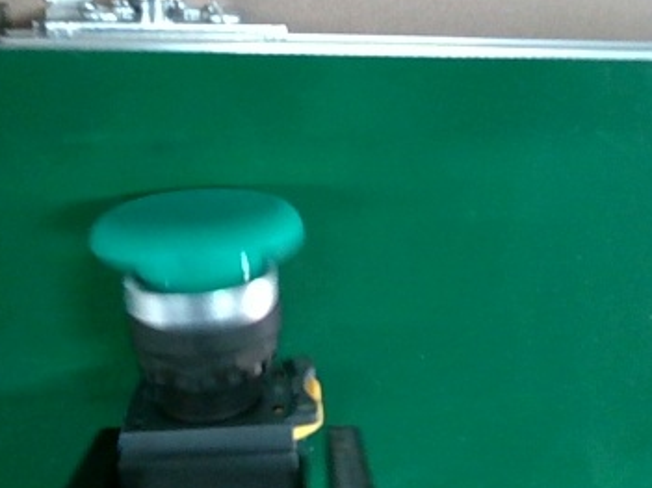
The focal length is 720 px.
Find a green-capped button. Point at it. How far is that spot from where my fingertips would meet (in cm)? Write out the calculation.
Where the fingertips would meet: pixel (230, 467), depth ≈ 16.4 cm
Green-capped button: pixel (214, 238), depth ≈ 13.2 cm
Forward = object depth - fingertip depth = 13.2 - 16.4 = -3.2 cm
Right of the fingertips ≈ -0.1 cm
Down from the fingertips ≈ -5.4 cm
Distance = √(forward² + right² + down²) = √((-3.2)² + (-0.1)² + (-5.4)²) = 6.3 cm
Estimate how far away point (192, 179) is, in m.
0.15
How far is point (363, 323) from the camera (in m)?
0.17
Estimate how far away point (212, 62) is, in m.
0.14
